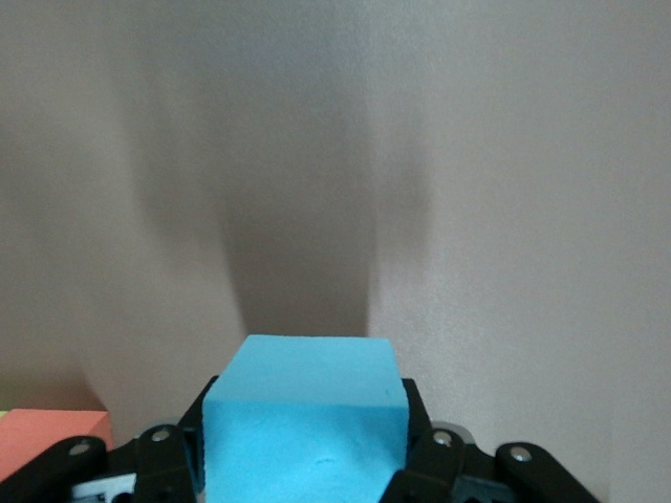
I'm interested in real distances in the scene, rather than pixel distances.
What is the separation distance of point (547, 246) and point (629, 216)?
4.2 cm

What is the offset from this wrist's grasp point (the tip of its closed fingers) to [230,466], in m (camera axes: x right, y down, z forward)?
(-0.022, 0.001, -0.044)

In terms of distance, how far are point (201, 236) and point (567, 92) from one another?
7.63 inches

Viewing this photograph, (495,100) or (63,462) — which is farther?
(495,100)

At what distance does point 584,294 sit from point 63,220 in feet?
0.912

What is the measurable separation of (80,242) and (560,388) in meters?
0.273

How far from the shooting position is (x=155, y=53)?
0.196m

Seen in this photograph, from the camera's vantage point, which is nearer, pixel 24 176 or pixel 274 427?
pixel 274 427

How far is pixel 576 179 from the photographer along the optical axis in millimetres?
199

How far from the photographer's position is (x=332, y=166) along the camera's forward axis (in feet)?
0.665

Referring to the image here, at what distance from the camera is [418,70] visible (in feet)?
0.629

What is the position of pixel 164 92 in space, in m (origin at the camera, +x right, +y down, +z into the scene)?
(-0.086, -0.081, 0.199)

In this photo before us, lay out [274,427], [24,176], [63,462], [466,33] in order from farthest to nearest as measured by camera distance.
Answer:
[24,176] → [466,33] → [274,427] → [63,462]

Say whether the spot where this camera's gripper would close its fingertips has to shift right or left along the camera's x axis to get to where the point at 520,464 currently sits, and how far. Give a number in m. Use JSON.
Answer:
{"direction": "right", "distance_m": 0.056}

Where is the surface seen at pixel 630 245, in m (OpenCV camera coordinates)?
(0.148, -0.005, 0.204)

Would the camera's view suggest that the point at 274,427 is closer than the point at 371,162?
Yes

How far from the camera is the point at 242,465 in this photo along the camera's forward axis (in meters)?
0.121

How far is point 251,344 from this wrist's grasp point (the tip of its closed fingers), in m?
0.037

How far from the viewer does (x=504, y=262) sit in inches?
8.22

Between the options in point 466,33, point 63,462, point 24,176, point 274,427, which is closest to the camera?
point 63,462

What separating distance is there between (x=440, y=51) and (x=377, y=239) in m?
0.094

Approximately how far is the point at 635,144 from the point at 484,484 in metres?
0.180

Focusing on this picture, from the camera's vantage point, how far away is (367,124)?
0.649 feet

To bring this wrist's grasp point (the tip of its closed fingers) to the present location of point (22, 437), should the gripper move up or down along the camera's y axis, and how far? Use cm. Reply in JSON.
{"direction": "down", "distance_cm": 3.6}

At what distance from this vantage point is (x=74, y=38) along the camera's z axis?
19.6cm

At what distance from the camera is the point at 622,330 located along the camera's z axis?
21.3 centimetres

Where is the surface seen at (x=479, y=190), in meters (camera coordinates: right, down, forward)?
(0.070, -0.033, 0.202)
